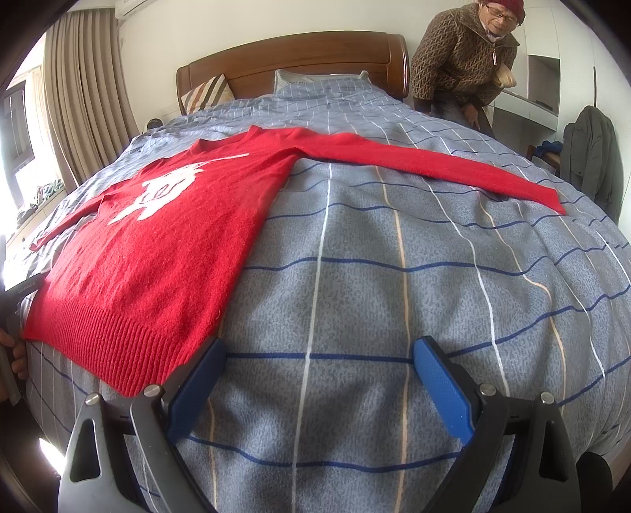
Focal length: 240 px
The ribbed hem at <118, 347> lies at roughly 10.6 centimetres from the camera.
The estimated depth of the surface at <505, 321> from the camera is 9.6 centimetres.
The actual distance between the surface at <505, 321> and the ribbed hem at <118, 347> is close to 22.1 centimetres.
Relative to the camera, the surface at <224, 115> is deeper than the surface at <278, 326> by 93.3 centimetres.
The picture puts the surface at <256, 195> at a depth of 19.2 centimetres.
